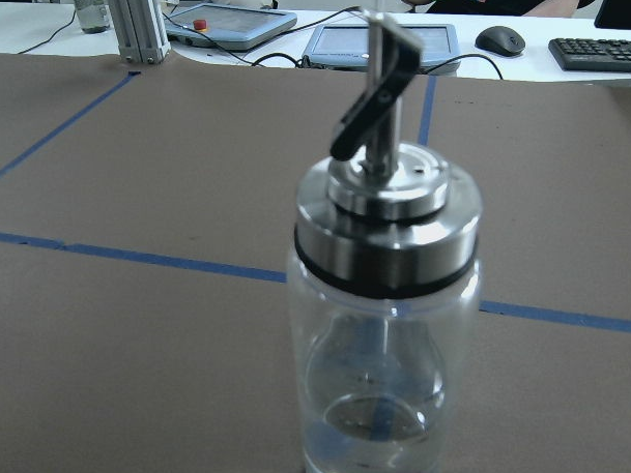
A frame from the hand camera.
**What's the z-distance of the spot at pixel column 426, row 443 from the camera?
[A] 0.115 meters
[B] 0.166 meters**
[B] 0.166 meters

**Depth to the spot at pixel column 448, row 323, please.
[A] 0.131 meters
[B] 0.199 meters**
[A] 0.131 meters

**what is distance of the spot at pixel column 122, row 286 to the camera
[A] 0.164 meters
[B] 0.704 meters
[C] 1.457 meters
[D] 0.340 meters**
[D] 0.340 meters

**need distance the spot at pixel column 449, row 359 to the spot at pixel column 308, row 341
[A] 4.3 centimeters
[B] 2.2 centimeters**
[A] 4.3 centimeters

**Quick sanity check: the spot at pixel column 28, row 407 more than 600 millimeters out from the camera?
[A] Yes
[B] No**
[B] No

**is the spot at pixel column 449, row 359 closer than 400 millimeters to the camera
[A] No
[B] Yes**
[B] Yes

